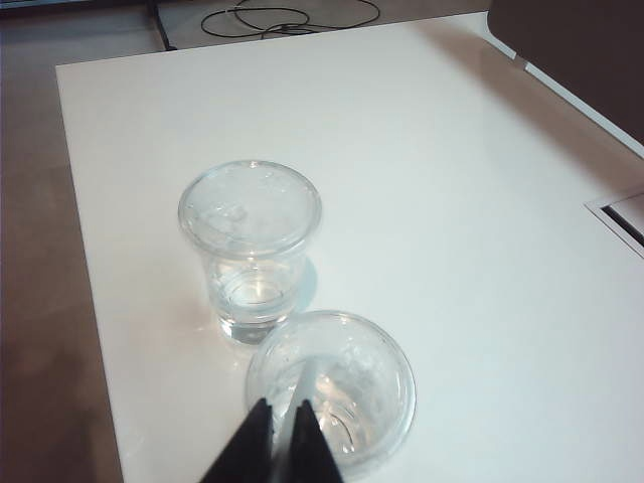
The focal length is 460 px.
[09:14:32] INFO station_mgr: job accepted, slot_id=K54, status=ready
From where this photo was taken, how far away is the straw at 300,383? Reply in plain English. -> About 26.1 cm from the camera.
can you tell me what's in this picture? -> two clear cups sit on a white table, with a dark gripper reaching in from the bottom of the view.
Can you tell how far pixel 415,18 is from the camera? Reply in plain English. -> Somewhere near 257.7 cm.
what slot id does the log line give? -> the slot id is K54.
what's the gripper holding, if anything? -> it seems to be holding a thin, see-through, straw-like stick.
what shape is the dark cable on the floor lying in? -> it's lying in loose, rounded loops.
